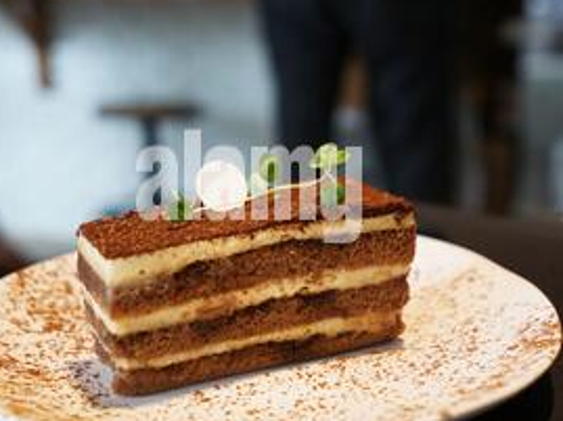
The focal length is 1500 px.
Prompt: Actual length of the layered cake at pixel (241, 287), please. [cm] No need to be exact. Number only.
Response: 11

